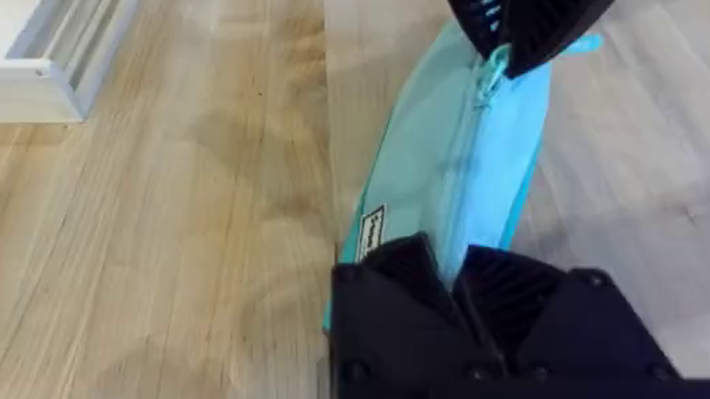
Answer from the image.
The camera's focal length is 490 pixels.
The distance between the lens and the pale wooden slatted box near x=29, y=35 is 34 centimeters.
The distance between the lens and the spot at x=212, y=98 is 37 centimeters.
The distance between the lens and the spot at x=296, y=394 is 24 centimeters.
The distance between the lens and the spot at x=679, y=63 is 39 centimeters.
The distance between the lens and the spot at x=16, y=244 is 29 centimeters.
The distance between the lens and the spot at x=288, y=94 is 37 centimeters.
